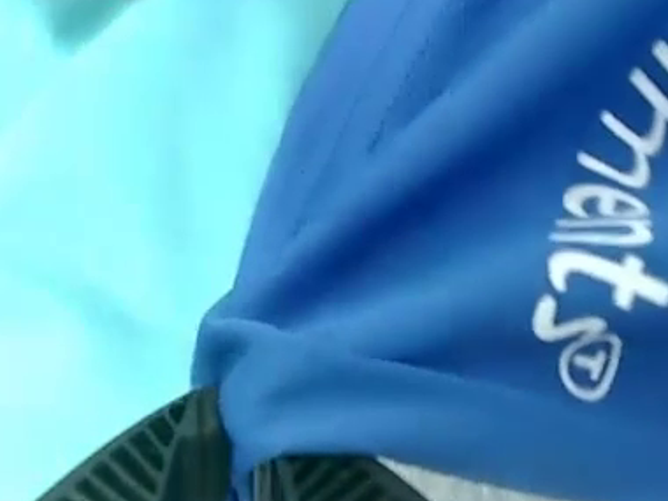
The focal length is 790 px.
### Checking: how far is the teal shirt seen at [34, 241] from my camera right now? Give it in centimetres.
Estimated at 15.4 centimetres.

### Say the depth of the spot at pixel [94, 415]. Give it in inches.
That's 6.4 inches.

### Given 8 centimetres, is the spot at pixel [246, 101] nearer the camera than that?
no

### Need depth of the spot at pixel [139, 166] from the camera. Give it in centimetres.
It's 14.9 centimetres away.

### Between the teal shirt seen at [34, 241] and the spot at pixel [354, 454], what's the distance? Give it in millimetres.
roughly 79 millimetres

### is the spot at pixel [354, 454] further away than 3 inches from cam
yes

